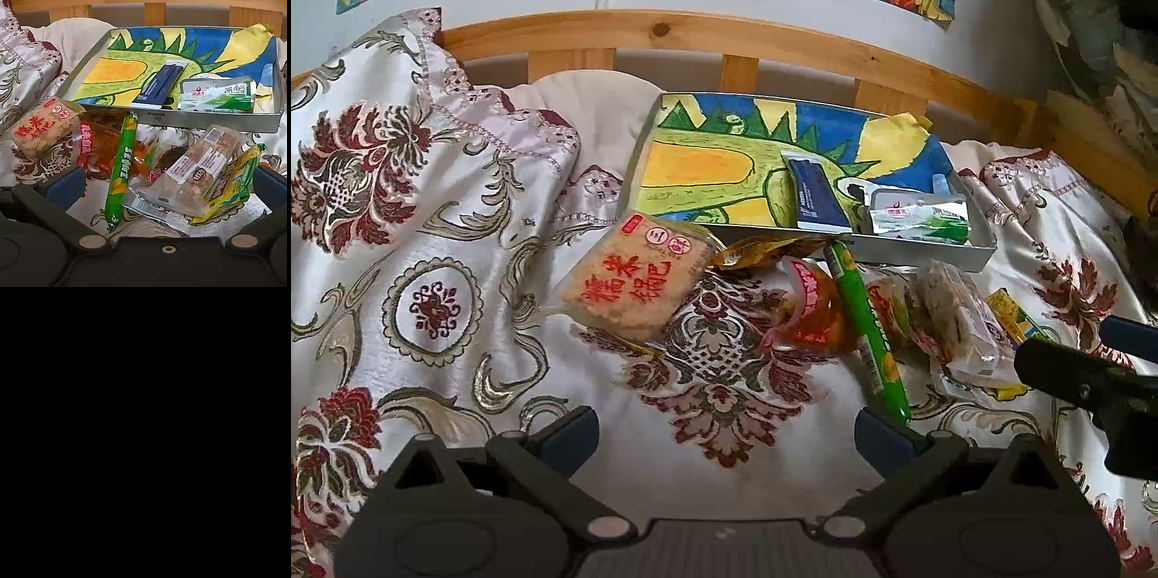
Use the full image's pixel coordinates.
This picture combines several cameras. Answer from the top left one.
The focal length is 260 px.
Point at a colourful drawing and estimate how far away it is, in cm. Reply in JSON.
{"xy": [131, 63], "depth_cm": 49.8}
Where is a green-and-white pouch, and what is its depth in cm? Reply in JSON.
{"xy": [216, 96], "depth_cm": 32.5}
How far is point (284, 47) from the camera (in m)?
0.430
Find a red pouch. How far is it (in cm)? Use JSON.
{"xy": [93, 143], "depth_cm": 27.2}
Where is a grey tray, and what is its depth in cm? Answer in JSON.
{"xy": [210, 120], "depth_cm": 32.7}
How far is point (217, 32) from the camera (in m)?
0.502
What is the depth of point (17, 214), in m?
0.072
